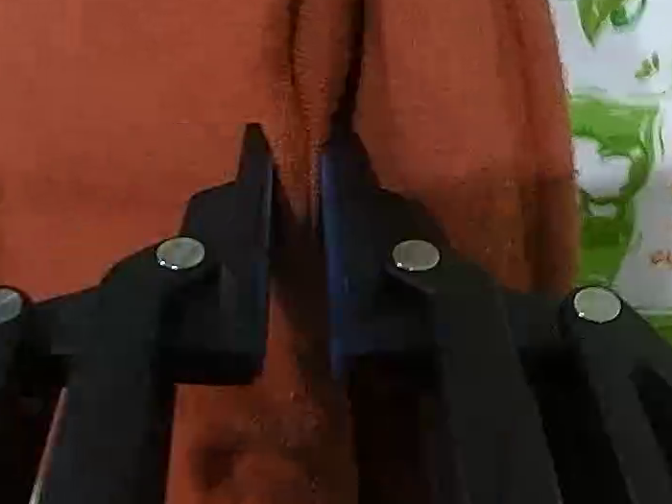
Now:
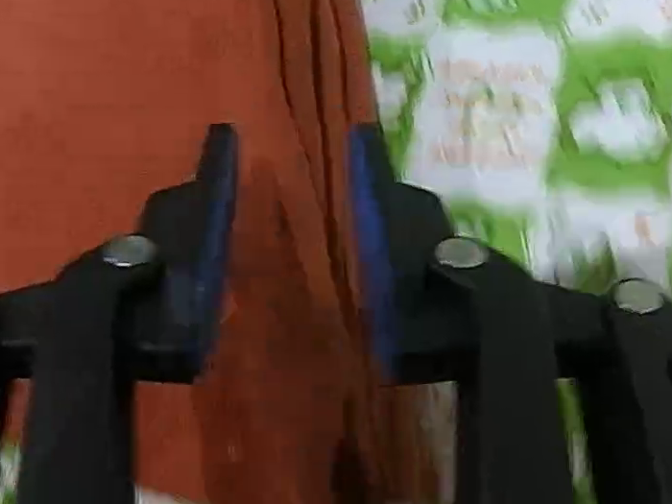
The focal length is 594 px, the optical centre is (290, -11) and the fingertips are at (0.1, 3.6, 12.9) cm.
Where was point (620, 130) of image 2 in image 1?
out of view
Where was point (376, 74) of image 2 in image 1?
[590, 143]
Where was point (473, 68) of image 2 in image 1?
out of view
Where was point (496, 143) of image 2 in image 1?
out of view
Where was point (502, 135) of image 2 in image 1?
out of view
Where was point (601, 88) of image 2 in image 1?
out of view
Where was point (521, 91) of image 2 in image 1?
out of view
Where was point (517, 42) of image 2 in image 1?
out of view
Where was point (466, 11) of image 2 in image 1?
out of view
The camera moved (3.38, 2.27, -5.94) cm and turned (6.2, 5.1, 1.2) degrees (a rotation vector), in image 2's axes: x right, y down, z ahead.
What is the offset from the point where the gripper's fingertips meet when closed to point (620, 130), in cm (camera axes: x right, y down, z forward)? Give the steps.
Same point in image 1: out of view, so can't triangulate
Depth ≈ 14.3 cm
Right of the camera ≈ 9.2 cm
Down from the camera ≈ 3.9 cm
From the fingertips = (right, down, depth) - fingertips = (9.2, 3.9, 14.3) - (0.1, 3.6, 12.9) = (9.1, 0.3, 1.4) cm
Between the fingers? no
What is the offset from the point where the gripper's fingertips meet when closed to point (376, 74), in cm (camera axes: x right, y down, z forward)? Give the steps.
Same point in image 1: (590, 143)
Lens distortion: too large to triangulate
Depth ≈ 18.5 cm
Right of the camera = (x - centre x) * depth / focal length = (376 - 290) * 18.5 / 594 = 2.7 cm
Down from the camera = (y - centre y) * depth / focal length = (74 - (-11)) * 18.5 / 594 = 2.6 cm
From the fingertips = (right, down, depth) - fingertips = (2.7, 2.6, 18.5) - (0.1, 3.6, 12.9) = (2.6, -1.0, 5.6) cm
Between the fingers? no
